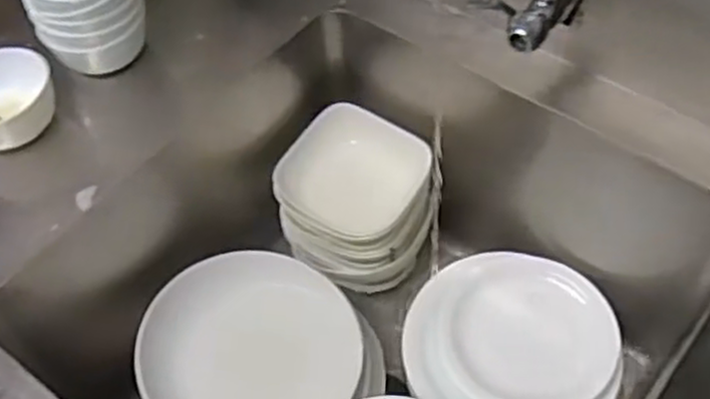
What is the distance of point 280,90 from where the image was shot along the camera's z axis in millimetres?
866

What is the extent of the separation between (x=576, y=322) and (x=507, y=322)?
7.1 cm

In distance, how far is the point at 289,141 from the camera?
887 millimetres

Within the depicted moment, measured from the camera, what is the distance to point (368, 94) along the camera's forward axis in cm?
90.0

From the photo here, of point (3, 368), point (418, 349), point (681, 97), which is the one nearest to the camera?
point (3, 368)

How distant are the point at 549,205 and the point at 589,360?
17.7cm

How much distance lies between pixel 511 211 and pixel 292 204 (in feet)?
0.856

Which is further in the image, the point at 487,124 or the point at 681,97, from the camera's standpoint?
the point at 487,124

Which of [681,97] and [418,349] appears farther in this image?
[418,349]

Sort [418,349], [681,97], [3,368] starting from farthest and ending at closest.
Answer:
[418,349]
[681,97]
[3,368]

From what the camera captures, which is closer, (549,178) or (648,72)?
(648,72)

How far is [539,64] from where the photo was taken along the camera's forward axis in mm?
803

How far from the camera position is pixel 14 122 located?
29.21 inches

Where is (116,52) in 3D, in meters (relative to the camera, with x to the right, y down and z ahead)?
(-0.239, -0.147, 0.785)

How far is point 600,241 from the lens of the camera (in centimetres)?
84.6

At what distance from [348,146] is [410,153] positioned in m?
0.070

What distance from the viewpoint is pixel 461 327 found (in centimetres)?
85.2

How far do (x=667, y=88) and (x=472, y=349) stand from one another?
1.088ft

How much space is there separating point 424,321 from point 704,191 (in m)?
0.321

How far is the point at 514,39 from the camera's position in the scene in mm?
667

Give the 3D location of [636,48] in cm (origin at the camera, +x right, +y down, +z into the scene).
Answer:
(27.7, -14.8, 77.3)

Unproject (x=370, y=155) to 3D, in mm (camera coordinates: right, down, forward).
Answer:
(17, -48, 867)

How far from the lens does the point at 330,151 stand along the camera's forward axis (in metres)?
0.871
